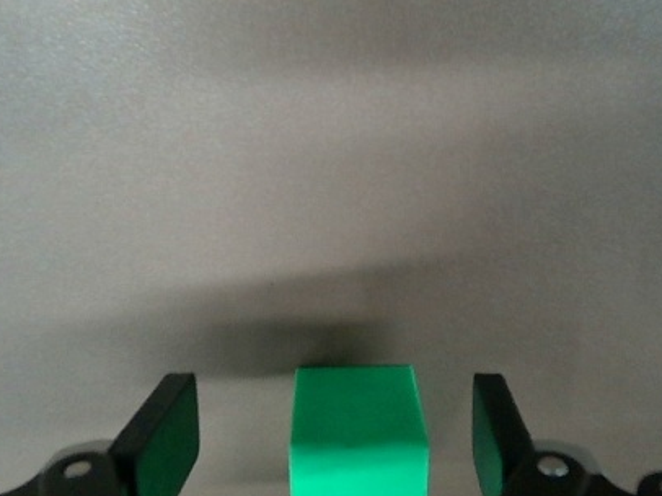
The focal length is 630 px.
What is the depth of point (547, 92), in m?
0.163
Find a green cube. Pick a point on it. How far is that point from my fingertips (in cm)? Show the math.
Where the fingertips would meet: at (333, 427), depth ~ 16.4 cm
Green cube: at (361, 459), depth ~ 14.8 cm
Ahead = object depth - fingertip depth = 14.8 - 16.4 = -1.6 cm
Right of the fingertips ~ 0.8 cm
Down from the fingertips ~ 0.1 cm
Straight-line distance = sqrt(ahead**2 + right**2 + down**2) = sqrt((-1.6)**2 + 0.8**2 + 0.1**2) = 1.8 cm
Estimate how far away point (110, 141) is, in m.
0.162
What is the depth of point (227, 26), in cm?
15.5
